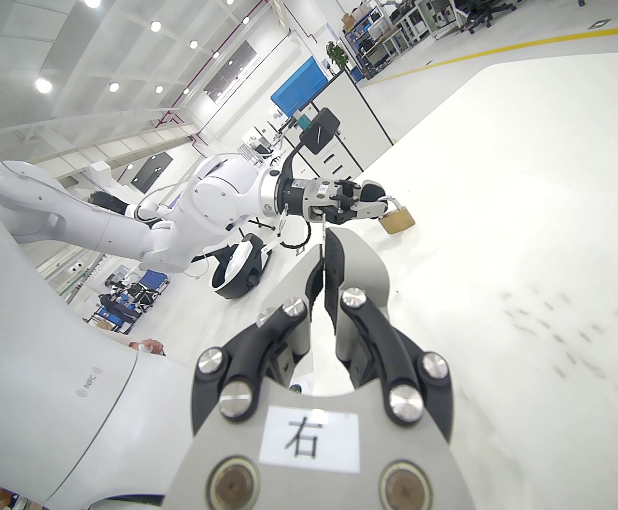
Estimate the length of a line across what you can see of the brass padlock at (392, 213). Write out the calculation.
True span ≈ 4.0 cm
Endpoints: (380, 222), (404, 206)
Span in pixels = √((404 - 380)² + (222 - 206)²) = 29 px
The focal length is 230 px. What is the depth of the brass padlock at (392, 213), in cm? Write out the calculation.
Distance from the camera = focal length × true span / span in pixels = 230 × 4.0 / 29 = 31.7 cm
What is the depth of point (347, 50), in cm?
442.6
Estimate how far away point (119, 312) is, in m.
3.674
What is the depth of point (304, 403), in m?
0.056
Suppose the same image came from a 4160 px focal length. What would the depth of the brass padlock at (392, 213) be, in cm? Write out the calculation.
Distance from the camera = focal length × true span / span in pixels = 4160 × 4.0 / 29 = 573.8 cm
